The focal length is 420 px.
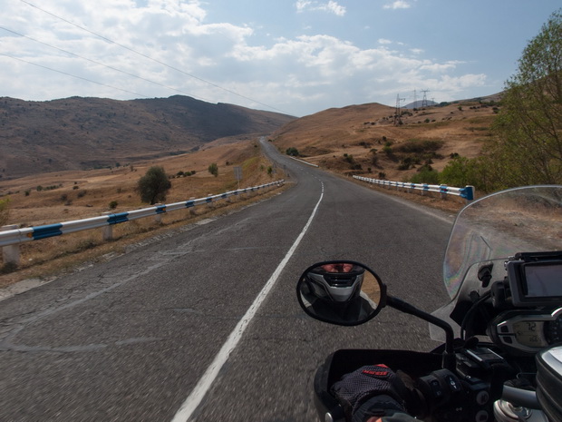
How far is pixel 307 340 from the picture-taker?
13.7 feet

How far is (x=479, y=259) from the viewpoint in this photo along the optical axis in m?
2.53

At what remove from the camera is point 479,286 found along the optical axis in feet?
7.95

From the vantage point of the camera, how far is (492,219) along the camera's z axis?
2652mm

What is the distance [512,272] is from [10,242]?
9.65 metres

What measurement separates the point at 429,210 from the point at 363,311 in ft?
51.3

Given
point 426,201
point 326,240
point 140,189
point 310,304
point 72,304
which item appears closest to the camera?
point 310,304

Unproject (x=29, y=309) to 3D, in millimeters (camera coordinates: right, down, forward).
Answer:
(-3442, 1352, 5715)

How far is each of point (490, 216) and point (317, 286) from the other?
1331mm

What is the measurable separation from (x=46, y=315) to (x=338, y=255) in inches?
202

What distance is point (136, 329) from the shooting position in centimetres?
463

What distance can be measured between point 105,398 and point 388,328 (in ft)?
9.23

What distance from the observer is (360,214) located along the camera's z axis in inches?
611

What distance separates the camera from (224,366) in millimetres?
3658

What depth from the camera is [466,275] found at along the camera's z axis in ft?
8.18

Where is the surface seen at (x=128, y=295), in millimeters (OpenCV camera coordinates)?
(-2244, 1239, 6137)

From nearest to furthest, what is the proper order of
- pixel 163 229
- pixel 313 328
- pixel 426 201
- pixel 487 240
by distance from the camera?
pixel 487 240 → pixel 313 328 → pixel 163 229 → pixel 426 201

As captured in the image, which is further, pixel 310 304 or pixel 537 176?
pixel 537 176

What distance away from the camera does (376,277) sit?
6.51 feet

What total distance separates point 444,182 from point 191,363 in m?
26.9

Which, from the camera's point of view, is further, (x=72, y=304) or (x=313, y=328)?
(x=72, y=304)

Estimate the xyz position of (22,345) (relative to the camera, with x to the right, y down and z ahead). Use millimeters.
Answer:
(-2706, 1403, 4367)

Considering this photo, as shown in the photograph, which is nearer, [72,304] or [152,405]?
[152,405]
